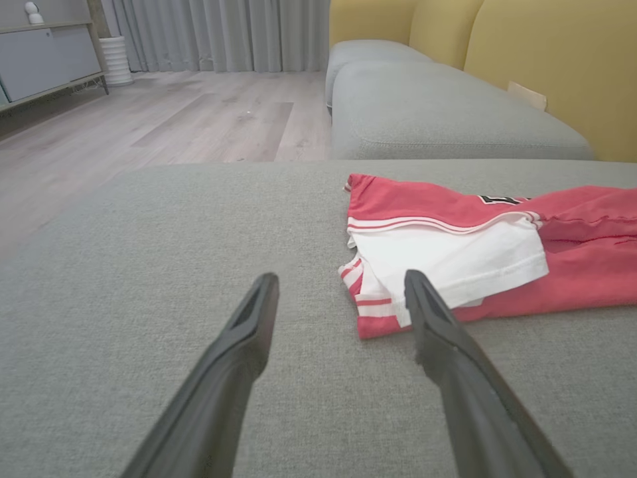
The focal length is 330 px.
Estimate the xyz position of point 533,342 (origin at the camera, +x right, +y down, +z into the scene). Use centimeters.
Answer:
(14.3, 6.9, 20.3)

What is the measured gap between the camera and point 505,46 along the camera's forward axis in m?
1.13

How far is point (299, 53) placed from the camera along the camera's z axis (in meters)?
3.49

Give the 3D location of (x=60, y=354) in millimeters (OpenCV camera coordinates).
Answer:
(-172, 77, 217)

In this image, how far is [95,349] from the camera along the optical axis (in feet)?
0.72

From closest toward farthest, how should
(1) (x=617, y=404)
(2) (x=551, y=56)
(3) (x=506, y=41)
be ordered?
(1) (x=617, y=404), (2) (x=551, y=56), (3) (x=506, y=41)

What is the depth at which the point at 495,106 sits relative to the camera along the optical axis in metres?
0.79

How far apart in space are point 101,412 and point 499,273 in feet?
0.87

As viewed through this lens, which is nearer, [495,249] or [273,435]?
[273,435]

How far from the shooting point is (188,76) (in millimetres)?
3266

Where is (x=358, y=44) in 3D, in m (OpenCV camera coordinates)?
(0.266, -1.283, 2.160)

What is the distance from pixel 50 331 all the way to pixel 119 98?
2.85m

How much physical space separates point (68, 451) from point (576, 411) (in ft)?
0.94

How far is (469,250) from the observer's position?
0.23m

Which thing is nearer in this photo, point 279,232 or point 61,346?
point 61,346

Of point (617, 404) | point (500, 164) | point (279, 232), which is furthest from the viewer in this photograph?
point (500, 164)

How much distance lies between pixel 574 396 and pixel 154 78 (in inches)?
153.29

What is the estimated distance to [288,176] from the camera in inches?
16.67

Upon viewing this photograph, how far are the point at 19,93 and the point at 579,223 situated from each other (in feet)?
8.48

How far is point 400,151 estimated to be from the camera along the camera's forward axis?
2.160ft

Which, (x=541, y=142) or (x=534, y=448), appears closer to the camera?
(x=534, y=448)

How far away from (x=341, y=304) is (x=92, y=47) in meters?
3.15

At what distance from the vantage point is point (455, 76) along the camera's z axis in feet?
3.75
